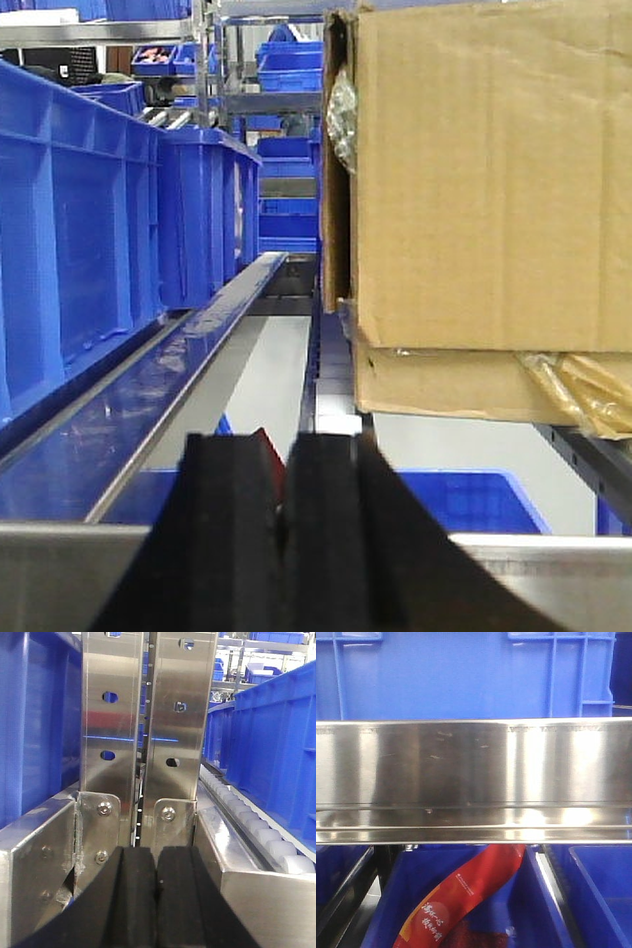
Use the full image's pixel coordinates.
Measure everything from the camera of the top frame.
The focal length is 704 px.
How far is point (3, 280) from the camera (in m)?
0.32
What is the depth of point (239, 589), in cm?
7.7
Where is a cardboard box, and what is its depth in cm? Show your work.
Pixel: (520, 173)
Endpoints: (527, 1), (527, 420)
Apparent size = 420 − 1 = 419 px
Actual size ≈ 19.1 cm
Distance = focal length × actual size / apparent size = 704 × 19.1 / 419 = 32.1 cm
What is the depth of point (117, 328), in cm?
50.6
